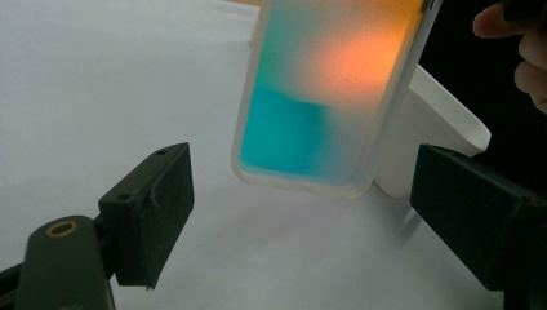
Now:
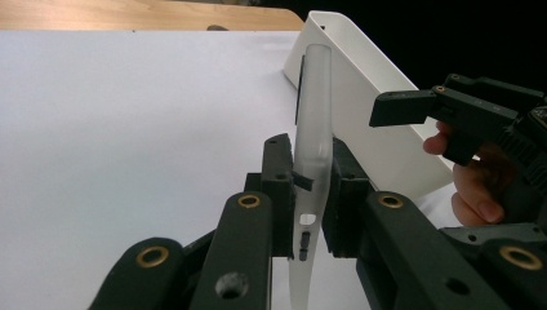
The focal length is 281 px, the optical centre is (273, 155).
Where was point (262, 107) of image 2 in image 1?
[222, 75]
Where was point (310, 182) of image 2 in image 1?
moved
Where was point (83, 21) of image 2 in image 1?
out of view
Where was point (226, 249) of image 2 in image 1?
on the gripper
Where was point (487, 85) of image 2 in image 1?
moved
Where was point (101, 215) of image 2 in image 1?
out of view
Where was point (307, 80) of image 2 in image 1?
moved
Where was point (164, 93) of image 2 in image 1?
[80, 41]
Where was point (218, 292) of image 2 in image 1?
on the gripper
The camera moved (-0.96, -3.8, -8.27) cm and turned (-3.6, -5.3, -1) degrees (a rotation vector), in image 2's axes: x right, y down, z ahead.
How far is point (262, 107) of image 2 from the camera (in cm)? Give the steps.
Same point in image 1: (222, 75)
Lens distortion: small
With the camera's turn undone = (222, 75) rotated by (3.6, 5.3, 1) degrees = (249, 56)
Shift in y = 56 − 107 = -51 px
Pixels from centre = 56 − 155 = -99 px
Depth = (focal length × move down − pixels from centre × move ahead) / shift = (281 × (-3.8) − (-99) × (-8.27)) / (-51) = (-1067.8 − 818.73) / (-51) = -1886.53 / (-51) = 37.0 cm
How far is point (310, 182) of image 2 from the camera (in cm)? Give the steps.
Same point in image 1: it moved, so can't triangulate
Depth ≈ 8.5 cm
